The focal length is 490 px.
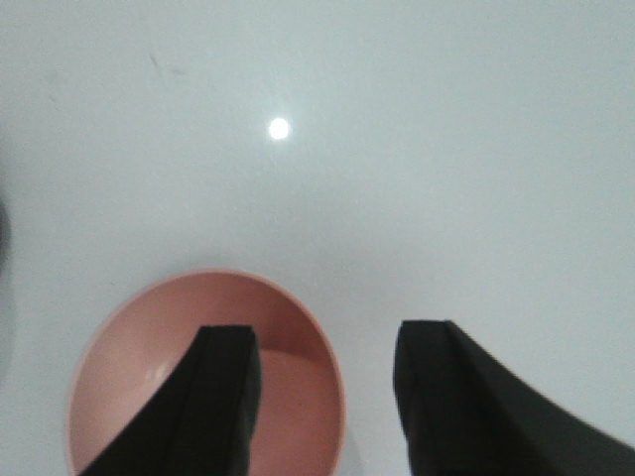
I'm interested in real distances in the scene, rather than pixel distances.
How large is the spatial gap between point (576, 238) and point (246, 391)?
281 mm

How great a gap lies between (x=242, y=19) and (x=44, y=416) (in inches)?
11.74

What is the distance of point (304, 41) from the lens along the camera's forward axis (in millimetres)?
363

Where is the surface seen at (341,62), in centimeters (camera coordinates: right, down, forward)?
(2.0, -11.9, 35.6)

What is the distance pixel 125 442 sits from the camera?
7.5 cm

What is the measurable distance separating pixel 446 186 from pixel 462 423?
25.6 cm

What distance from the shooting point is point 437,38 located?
35.8 cm

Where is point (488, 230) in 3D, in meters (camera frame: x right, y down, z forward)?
(0.110, 0.003, 0.311)

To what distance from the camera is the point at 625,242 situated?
0.30 meters

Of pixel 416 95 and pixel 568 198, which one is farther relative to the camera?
pixel 416 95

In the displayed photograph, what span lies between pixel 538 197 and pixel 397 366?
0.25 metres

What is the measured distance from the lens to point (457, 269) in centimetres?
30.4

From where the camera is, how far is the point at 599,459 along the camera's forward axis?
0.06 meters

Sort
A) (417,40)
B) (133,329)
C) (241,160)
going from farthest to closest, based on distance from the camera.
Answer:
1. (417,40)
2. (241,160)
3. (133,329)

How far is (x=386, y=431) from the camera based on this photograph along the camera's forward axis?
273 mm

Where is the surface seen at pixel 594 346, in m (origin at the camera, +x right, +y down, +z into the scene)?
(0.163, 0.070, 0.286)

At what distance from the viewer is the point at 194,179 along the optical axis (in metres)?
0.33

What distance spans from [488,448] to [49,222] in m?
0.32

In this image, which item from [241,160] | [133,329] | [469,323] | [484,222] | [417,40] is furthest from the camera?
[417,40]

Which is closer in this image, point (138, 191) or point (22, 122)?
point (138, 191)

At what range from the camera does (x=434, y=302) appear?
29.8 centimetres

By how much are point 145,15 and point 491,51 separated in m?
0.26

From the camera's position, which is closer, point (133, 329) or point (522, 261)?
point (133, 329)
